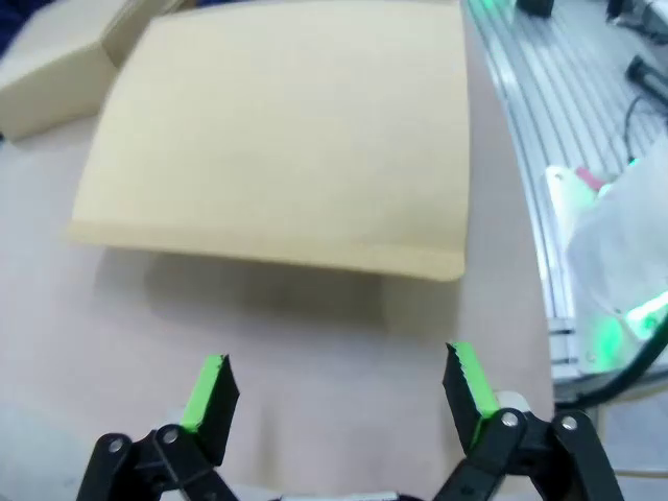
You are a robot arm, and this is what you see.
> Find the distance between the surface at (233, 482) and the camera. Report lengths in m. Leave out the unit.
0.174
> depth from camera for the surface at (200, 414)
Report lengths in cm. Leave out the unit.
9.5
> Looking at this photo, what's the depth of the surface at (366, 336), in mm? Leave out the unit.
202
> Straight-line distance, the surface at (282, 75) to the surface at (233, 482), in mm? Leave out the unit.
226
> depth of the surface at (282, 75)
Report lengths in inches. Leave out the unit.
7.7
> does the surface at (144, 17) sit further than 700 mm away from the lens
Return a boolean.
false
